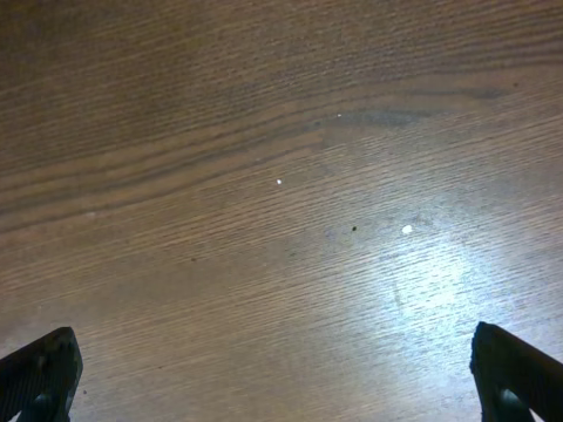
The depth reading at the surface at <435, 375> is 25 cm.
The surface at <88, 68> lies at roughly 18 cm from the camera.
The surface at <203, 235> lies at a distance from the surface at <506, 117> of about 18 cm.
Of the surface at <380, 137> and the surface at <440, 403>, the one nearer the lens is the surface at <380, 137>.
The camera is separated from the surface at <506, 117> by 21 cm.
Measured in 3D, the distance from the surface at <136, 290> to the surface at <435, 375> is 20 cm.
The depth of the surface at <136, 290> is 21 cm.
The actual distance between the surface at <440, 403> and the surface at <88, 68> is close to 29 cm.
